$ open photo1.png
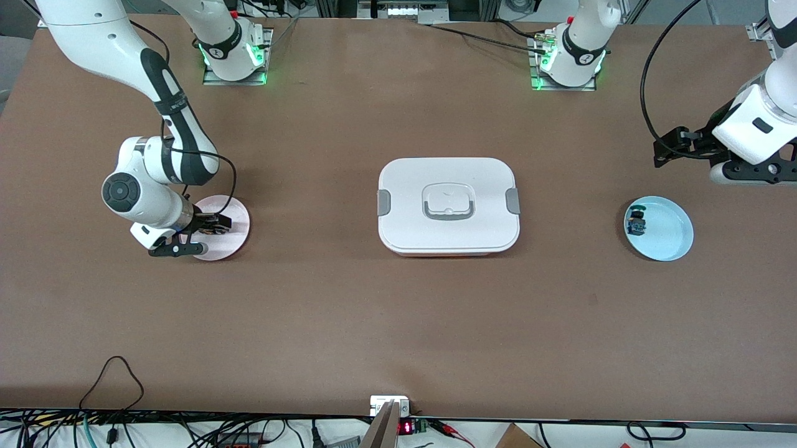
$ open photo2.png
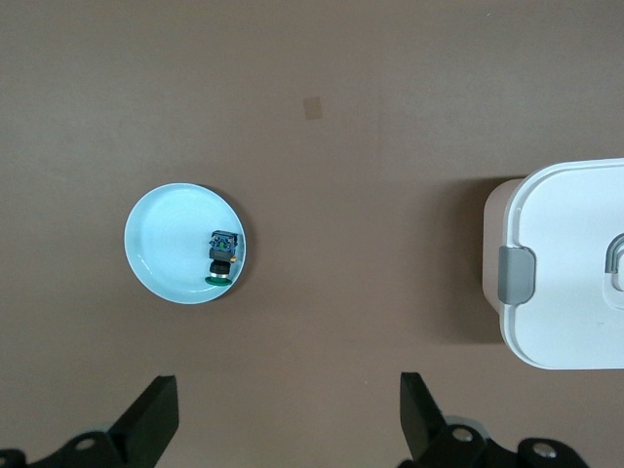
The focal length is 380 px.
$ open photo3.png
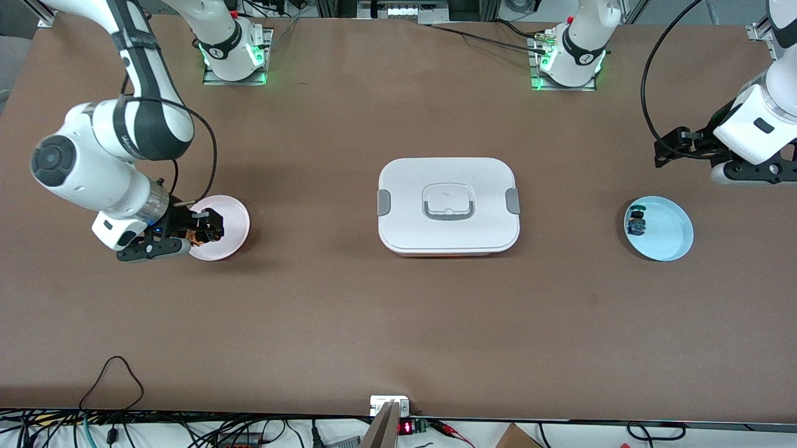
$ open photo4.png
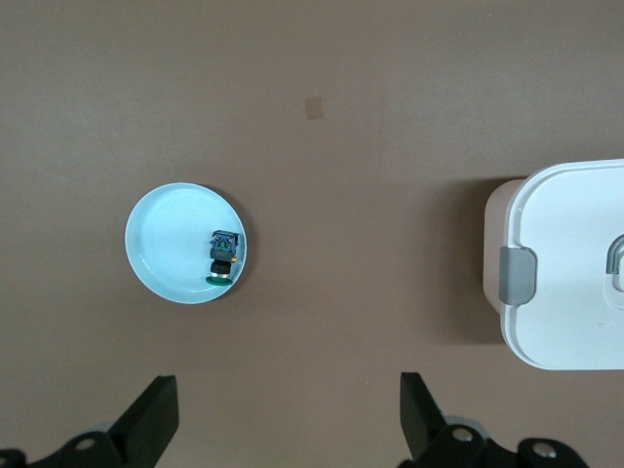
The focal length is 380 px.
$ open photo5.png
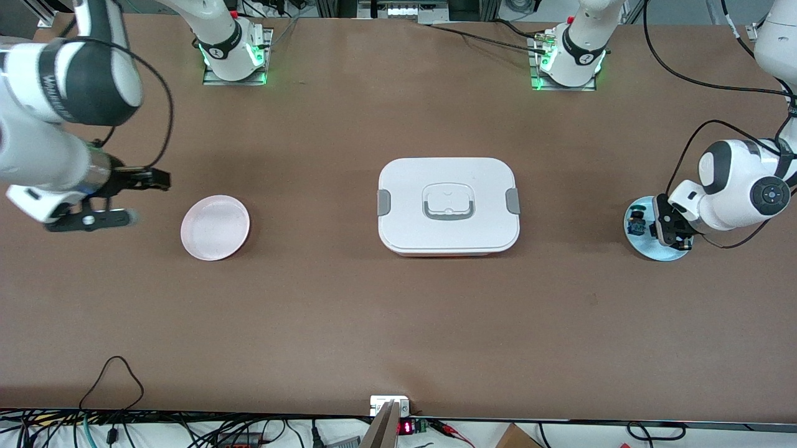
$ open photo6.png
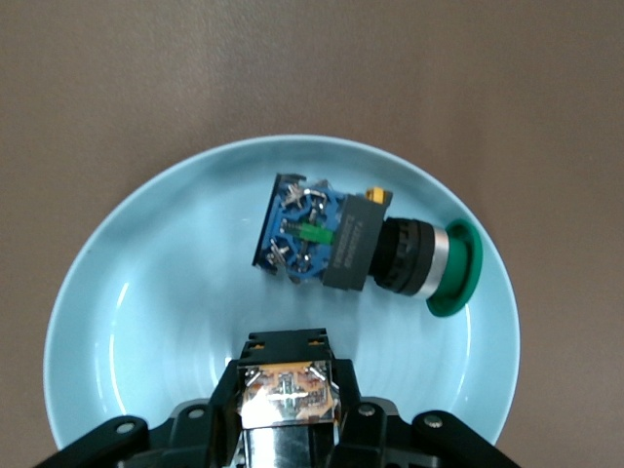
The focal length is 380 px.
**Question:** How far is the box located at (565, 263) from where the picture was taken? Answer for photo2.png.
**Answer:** That's 40.7 cm.

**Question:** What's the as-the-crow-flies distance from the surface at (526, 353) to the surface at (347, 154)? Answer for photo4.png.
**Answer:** Roughly 34.0 cm.

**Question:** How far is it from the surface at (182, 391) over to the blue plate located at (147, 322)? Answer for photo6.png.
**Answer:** Looks like 3.4 cm.

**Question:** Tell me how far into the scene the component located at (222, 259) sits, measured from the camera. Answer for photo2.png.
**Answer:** Looks like 55.1 cm.

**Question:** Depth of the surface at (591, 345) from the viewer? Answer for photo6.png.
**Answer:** It's about 18.4 cm away.

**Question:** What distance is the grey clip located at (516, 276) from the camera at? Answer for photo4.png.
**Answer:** About 41.1 cm from the camera.

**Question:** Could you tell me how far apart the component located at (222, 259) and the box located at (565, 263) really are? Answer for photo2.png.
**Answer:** Just about 43.2 cm.

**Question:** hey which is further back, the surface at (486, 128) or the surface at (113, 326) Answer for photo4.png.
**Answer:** The surface at (113, 326) lies farther out.

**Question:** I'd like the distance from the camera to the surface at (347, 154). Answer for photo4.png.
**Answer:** It's roughly 54.5 cm from the lens.

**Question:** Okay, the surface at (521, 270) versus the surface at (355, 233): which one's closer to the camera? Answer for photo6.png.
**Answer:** The surface at (355, 233).

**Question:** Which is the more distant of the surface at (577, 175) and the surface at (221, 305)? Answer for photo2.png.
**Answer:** The surface at (221, 305) is deeper.

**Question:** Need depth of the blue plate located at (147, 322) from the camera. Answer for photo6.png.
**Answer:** 15.2 cm or so.

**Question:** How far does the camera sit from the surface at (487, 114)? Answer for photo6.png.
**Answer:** Roughly 16.0 cm from the viewpoint.

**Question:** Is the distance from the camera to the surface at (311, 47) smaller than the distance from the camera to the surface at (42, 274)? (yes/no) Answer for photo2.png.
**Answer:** yes

